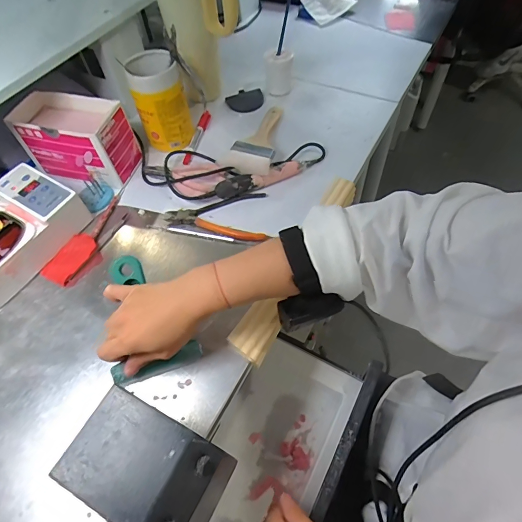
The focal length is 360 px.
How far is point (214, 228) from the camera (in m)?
0.524
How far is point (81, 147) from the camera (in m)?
0.526
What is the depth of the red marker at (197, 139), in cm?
63.2
